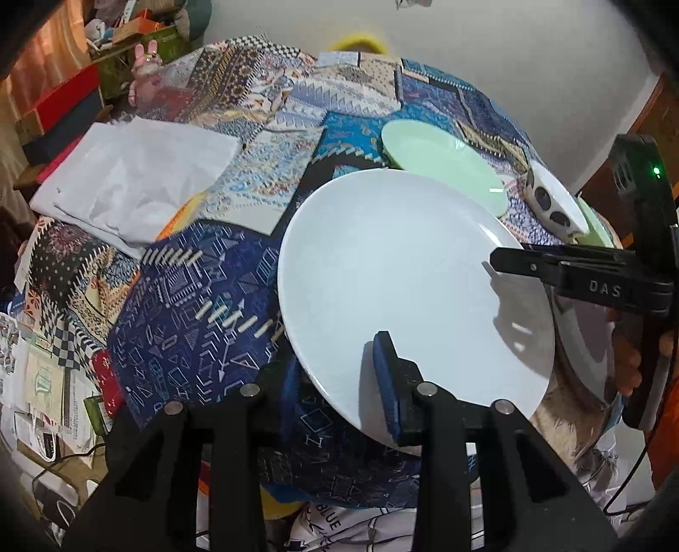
Check which of the mint green plate @ <441, 166> and the surface at <417, 182> is farther from the camera.
A: the surface at <417, 182>
B: the mint green plate @ <441, 166>
B

How much distance lies between the mint green plate @ <441, 166> and the large white plate @ <403, 272>, point to point?
A: 21 centimetres
B: 37 centimetres
A

Depth to the folded white cloth @ <136, 183>, please.
A: 54 centimetres
B: 86 centimetres
C: 33 centimetres
C

Which is further off, the surface at <547, 212> or the surface at <452, 324>?
A: the surface at <452, 324>
B: the surface at <547, 212>
B

